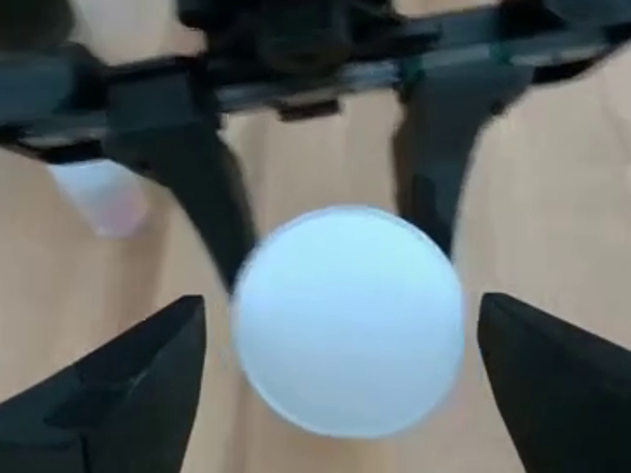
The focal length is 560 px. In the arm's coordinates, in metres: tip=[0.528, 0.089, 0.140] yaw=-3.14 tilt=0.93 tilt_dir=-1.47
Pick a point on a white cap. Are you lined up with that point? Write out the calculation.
White cap: at (347, 321)
Spot straight below the gripper: (341, 315)
Offset right in the image ~ 0.001 m
Offset up in the image ~ -0.001 m
Image right, in the arm's axes = (cos(yaw), sin(yaw)) = (cos(-3.14), sin(-3.14)) = (-1.000, -0.002)
Image up, in the arm's axes = (-sin(yaw), cos(yaw)) = (0.002, -1.000)
Move = offset right * image right + offset up * image up = 0.001 * (-1.000, -0.002) + (-0.001) * (0.002, -1.000) = (-0.001, 0.001) m
Goal = tip + move = (0.528, 0.089) + (-0.001, 0.001) = (0.527, 0.090) m
Distance to move = sqrt((-0.001)**2 + 0.001**2) = 0.001 m
Lined up (within 0.02 m)? 0.001 < 0.02, so yes
